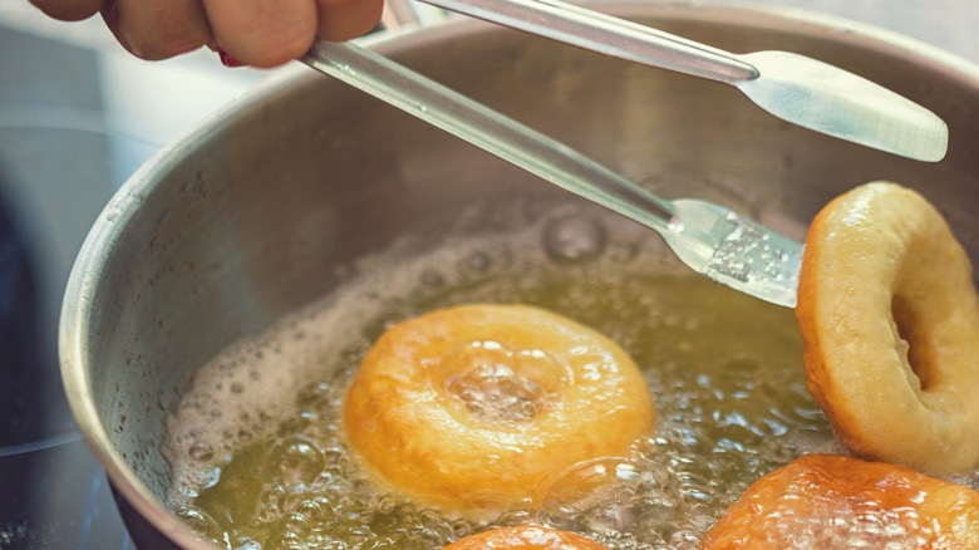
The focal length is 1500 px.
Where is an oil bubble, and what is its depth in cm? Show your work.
Pixel: (296, 461)
Endpoints: (266, 461), (325, 462)
Apparent size = sqrt((325 - 266)**2 + (462 - 461)**2) = 59 px
True size ~ 1.6 cm
Distance = focal length * true size / apparent size = 1500 * 1.6 / 59 = 40.7 cm
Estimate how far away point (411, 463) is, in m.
0.40
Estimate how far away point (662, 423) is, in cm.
42.5
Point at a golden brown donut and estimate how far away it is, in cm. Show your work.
Pixel: (491, 404)
Endpoints: (343, 420), (647, 387)
Apparent size = sqrt((647 - 343)**2 + (420 - 387)**2) = 306 px
True size ~ 8.4 cm
Distance = focal length * true size / apparent size = 1500 * 8.4 / 306 = 41.2 cm
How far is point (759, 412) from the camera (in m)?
0.43
